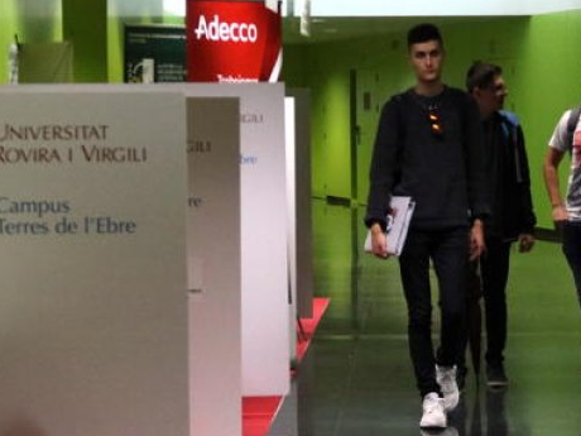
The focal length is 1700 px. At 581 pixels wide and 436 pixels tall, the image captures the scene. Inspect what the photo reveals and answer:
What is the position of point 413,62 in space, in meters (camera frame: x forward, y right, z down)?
(7.31, 0.53, -0.67)

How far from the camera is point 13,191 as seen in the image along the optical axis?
4817 mm

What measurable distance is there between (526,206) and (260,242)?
4.62ft

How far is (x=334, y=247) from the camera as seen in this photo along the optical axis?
19.8 meters

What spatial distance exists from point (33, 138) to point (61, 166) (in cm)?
11

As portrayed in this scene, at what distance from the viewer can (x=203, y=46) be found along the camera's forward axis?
41.5 ft

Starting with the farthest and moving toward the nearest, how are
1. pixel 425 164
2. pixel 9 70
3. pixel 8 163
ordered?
pixel 9 70
pixel 425 164
pixel 8 163

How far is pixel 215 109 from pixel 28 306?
1808 millimetres

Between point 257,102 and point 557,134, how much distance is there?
5.38 feet

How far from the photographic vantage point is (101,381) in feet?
16.1

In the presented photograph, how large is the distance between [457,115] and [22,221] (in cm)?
280

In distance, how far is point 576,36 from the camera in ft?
69.8

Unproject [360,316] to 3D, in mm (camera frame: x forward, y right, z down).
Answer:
(12159, 500, 702)

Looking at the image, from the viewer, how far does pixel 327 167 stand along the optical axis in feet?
106

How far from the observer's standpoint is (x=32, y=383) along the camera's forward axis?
4896mm

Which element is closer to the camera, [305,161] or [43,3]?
[305,161]

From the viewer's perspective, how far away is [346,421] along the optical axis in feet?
25.3

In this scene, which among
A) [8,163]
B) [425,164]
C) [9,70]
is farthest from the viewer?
[9,70]

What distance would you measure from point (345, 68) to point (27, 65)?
1737cm

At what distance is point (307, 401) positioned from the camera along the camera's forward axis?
8.30 meters

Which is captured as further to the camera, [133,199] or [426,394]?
[426,394]

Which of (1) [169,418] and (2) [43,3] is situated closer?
(1) [169,418]

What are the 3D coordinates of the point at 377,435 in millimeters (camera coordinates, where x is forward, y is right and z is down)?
(7345, 373, 934)
